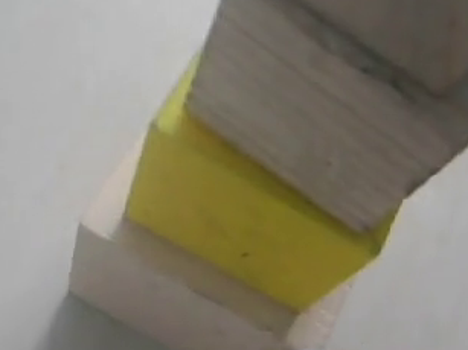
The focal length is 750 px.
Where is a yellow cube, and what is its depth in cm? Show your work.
Position in the image: (201, 195)
Endpoints: (147, 133), (344, 280)
Size in the image = sqrt((344 - 147)^2 + (280 - 133)^2) = 246 px
True size: about 6.0 cm
Distance from the camera = focal length * true size / size in the image = 750 * 6.0 / 246 = 18.3 cm
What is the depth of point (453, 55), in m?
0.12
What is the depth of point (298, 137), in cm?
14.9
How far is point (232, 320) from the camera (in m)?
0.22
